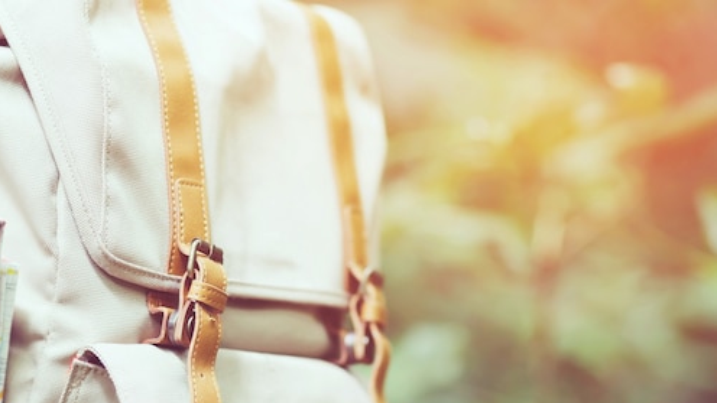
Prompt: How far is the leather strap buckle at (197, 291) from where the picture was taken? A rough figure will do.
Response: The leather strap buckle at (197, 291) sits about 0.72 metres away.

